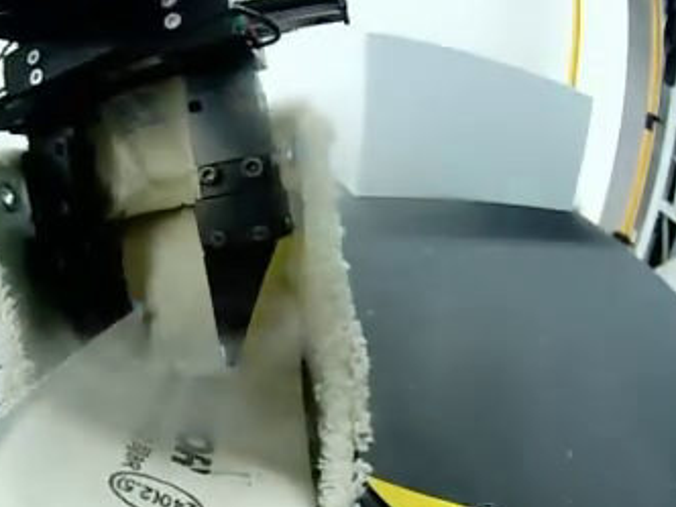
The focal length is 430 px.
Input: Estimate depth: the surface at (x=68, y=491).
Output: 59 millimetres
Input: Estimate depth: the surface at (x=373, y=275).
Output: 248 millimetres
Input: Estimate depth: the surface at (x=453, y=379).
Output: 177 millimetres
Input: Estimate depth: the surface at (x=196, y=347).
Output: 116 millimetres
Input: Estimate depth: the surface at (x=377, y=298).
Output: 227 millimetres
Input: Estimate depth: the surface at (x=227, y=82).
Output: 111 millimetres
